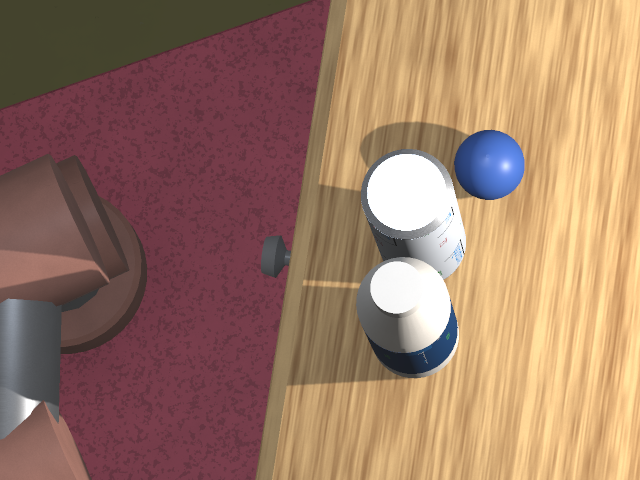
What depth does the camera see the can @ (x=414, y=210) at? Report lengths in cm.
171 cm
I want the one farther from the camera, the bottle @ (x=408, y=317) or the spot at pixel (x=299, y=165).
the spot at pixel (x=299, y=165)
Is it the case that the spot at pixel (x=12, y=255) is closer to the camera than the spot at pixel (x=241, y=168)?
yes
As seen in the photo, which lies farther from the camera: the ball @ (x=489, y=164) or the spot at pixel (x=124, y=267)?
the spot at pixel (x=124, y=267)
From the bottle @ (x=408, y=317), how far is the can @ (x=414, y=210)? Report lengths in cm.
6 cm
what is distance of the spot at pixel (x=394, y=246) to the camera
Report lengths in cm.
174 cm
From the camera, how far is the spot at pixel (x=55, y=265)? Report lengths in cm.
184 cm
